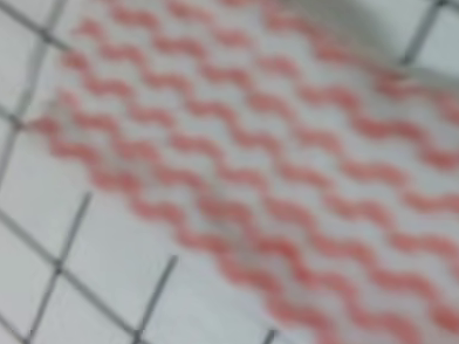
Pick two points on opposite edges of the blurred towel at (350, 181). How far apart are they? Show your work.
Real span ≈ 8.8 cm
Opposite edges: (277, 322), (403, 79)
Span in pixels = √((403 − 277)² + (322 − 79)²) = 274 px
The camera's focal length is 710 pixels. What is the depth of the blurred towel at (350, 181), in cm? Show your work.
Distance = focal length × real span ÷ span in pixels = 710 × 8.8 ÷ 274 = 22.8 cm
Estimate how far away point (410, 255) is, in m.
0.21
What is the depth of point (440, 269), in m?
0.21
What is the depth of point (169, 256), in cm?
25.9
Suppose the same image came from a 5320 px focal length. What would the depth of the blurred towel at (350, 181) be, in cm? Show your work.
Distance = focal length × real span ÷ span in pixels = 5320 × 8.8 ÷ 274 = 170.9 cm
